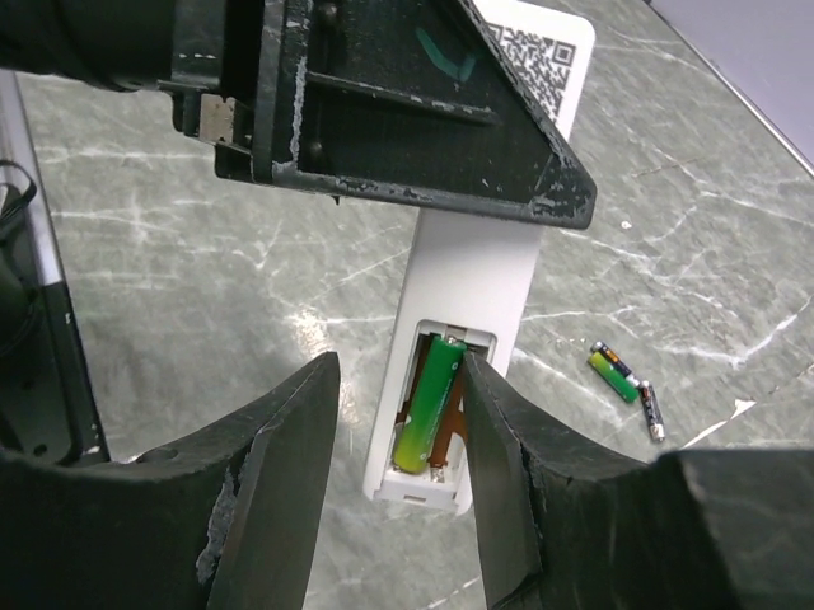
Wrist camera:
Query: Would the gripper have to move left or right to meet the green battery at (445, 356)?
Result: right
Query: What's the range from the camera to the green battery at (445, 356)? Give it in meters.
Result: 0.147
